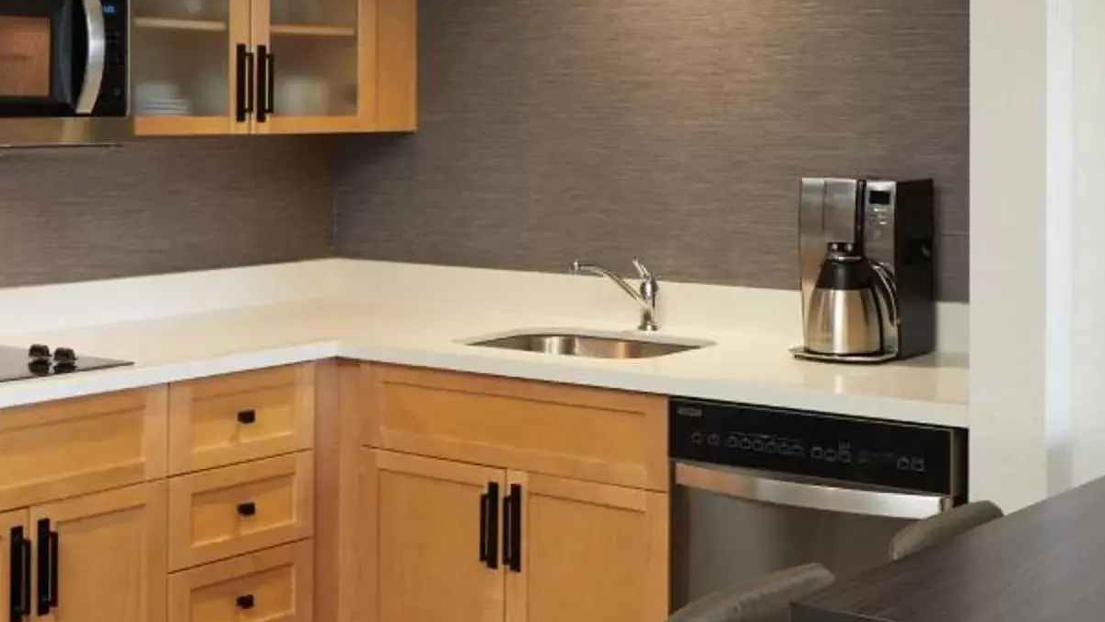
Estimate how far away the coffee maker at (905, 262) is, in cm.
399.6
